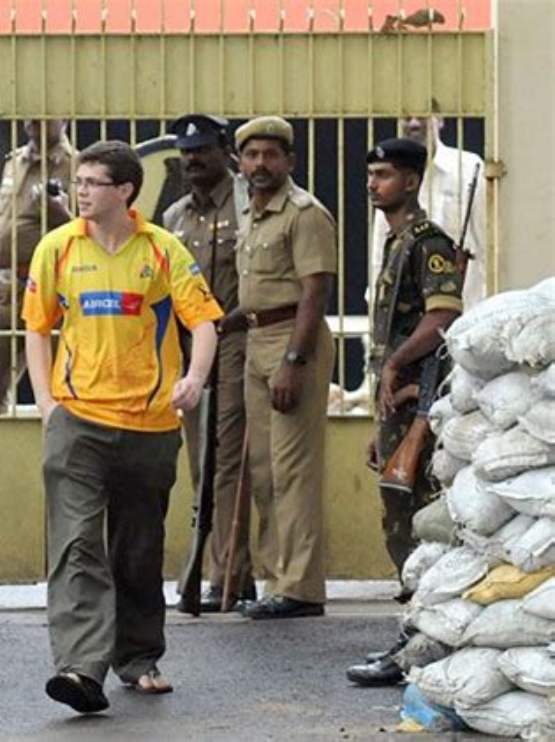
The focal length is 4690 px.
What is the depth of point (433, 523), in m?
15.164
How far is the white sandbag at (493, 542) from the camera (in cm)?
1417.7
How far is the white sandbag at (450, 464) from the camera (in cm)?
1490.5
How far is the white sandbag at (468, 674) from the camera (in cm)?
1406.0
